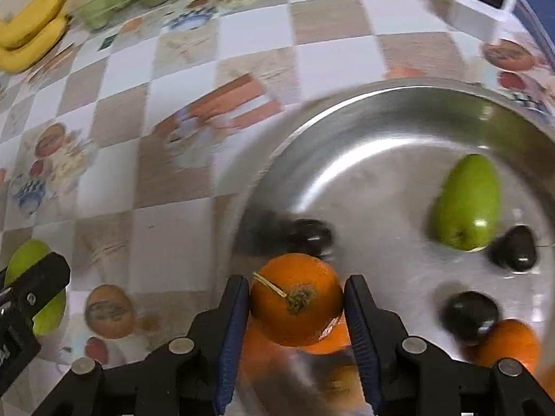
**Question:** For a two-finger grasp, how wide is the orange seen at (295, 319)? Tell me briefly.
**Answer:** Maybe 33 mm.

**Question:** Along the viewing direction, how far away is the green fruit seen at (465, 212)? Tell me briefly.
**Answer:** About 150 mm.

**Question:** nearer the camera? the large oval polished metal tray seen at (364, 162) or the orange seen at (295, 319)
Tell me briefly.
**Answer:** The orange is closest.

